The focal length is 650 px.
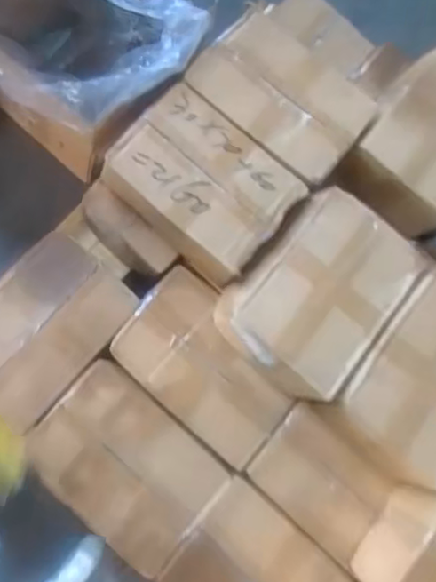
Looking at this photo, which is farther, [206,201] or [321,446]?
[321,446]

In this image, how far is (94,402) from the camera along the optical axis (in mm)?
1044

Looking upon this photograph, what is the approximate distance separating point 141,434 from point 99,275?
256 mm

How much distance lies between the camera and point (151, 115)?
989 millimetres

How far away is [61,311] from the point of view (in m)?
1.058

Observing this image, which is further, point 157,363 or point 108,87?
point 157,363

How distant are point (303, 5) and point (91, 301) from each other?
70.2 cm

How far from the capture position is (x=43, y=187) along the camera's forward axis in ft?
4.168

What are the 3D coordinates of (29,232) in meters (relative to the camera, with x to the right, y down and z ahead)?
(-0.384, -0.119, 1.280)

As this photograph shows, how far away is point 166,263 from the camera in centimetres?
109.4

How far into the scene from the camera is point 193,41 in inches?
39.03

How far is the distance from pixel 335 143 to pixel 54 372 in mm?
578

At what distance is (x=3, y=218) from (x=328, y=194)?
0.649 m

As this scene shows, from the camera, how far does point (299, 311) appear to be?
101.1 centimetres

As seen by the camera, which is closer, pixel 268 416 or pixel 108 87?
pixel 108 87

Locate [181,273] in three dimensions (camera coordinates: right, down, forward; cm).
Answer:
(-6.3, -3.3, 109.0)

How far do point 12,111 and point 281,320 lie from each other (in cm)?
65.6

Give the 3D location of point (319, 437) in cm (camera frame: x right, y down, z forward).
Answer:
(14.8, 21.6, 108.8)

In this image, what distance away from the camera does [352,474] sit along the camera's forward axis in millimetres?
1096

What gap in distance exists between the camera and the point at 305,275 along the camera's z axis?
3.367 ft

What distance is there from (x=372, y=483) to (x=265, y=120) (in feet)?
1.918
